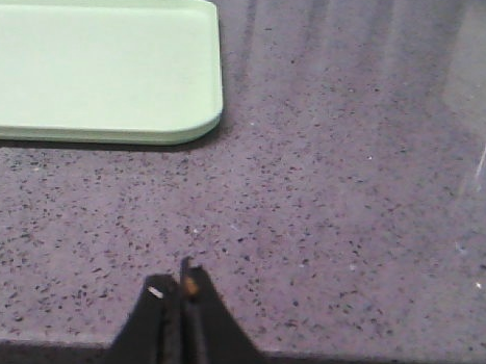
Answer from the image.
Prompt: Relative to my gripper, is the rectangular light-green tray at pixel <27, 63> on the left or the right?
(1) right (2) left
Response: (2)

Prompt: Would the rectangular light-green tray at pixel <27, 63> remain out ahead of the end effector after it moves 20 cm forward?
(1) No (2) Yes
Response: (2)

